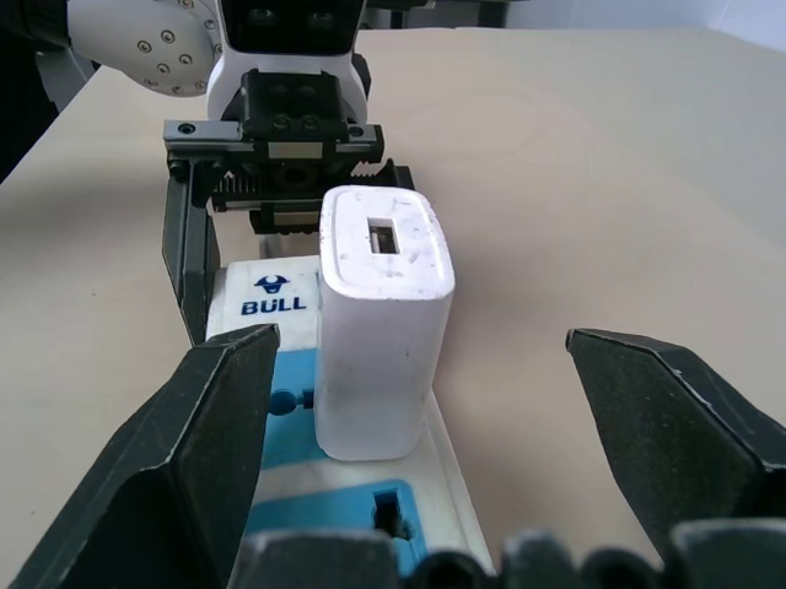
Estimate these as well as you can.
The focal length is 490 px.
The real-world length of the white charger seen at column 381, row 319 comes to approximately 6 centimetres.
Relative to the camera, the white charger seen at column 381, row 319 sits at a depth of 9 centimetres.
